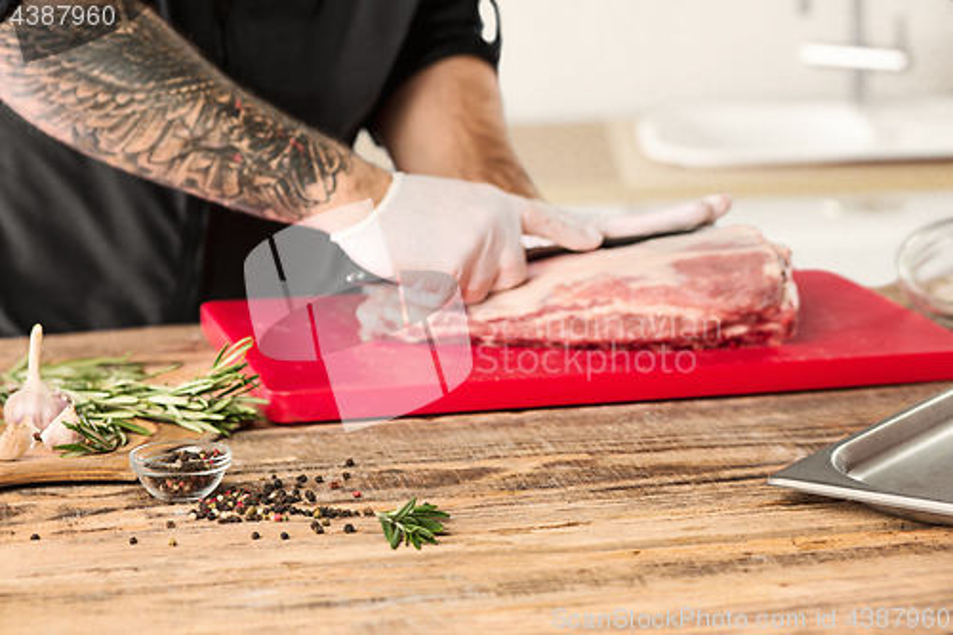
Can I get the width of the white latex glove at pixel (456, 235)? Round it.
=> 8 cm
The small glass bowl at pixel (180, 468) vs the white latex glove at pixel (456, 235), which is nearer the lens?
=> the small glass bowl
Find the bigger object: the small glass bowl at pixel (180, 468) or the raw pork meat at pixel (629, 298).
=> the raw pork meat
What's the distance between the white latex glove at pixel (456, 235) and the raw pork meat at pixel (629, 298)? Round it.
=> 13 cm
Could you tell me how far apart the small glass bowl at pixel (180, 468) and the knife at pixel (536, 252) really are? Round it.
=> 38 cm
